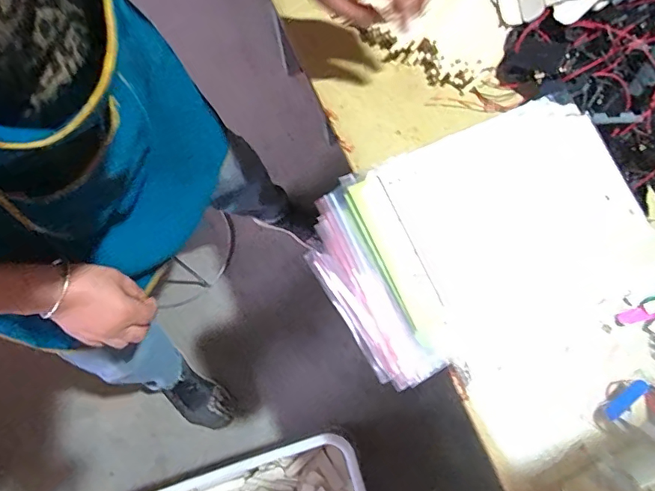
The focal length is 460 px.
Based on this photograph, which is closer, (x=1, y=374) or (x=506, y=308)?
(x=506, y=308)

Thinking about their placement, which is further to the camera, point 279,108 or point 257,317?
point 279,108

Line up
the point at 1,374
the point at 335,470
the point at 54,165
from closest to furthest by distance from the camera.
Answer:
the point at 54,165 < the point at 335,470 < the point at 1,374

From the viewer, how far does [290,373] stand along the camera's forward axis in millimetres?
1213

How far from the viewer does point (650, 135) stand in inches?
18.98

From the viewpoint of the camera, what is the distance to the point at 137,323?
1.868 ft

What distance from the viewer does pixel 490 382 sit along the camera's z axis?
1.480 feet

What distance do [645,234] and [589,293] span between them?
0.075m

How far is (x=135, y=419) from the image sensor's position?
3.914 ft

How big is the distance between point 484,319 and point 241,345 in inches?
34.73

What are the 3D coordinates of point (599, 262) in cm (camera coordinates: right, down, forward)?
(25.5, 1.6, 42.9)

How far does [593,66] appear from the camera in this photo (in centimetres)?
49.9

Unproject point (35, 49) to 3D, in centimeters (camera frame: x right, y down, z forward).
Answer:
(-17.3, -11.7, 27.9)

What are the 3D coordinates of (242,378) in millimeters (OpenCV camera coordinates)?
(-219, 342, 1199)

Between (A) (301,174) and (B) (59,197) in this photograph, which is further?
(A) (301,174)

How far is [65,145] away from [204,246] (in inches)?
34.17

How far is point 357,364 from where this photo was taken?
1.209 metres

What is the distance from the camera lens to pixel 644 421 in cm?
41.0

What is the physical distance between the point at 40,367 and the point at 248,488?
0.643 m

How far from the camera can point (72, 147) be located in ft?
1.410

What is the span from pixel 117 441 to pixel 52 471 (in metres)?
0.163

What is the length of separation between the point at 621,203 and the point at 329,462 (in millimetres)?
834

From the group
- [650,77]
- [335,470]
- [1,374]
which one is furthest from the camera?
[1,374]
